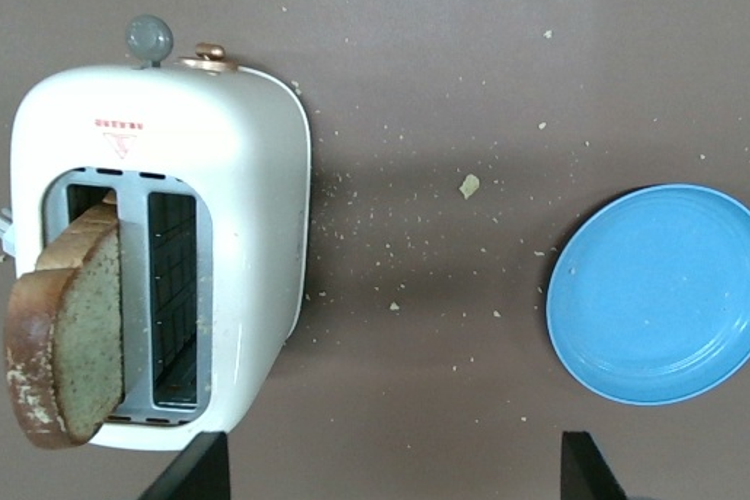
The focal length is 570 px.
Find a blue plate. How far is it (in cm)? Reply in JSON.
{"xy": [663, 292], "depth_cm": 48.8}
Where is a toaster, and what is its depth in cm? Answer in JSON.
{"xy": [200, 143], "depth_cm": 28.6}
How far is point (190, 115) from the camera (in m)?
0.284
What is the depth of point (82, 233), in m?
0.283
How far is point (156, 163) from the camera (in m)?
0.286
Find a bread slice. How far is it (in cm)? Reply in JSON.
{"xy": [64, 350], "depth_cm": 25.5}
